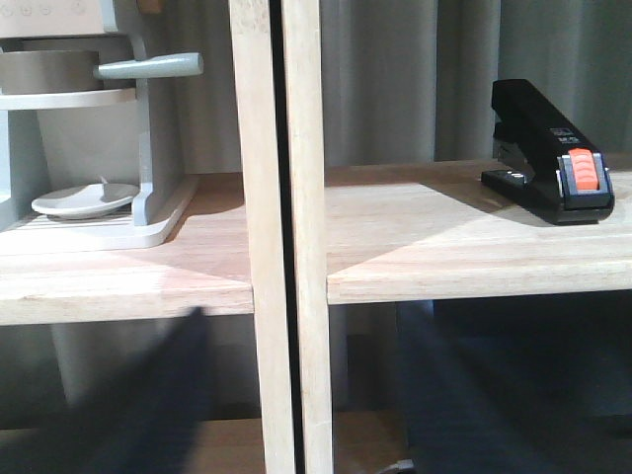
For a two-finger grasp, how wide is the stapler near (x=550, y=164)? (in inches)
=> 2.8 inches wide.
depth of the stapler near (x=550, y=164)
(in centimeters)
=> It's roughly 33.8 centimeters from the lens.
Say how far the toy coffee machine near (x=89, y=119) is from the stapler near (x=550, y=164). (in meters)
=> Roughly 0.370 meters in a straight line.
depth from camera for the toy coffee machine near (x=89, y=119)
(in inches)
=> 16.6 inches.
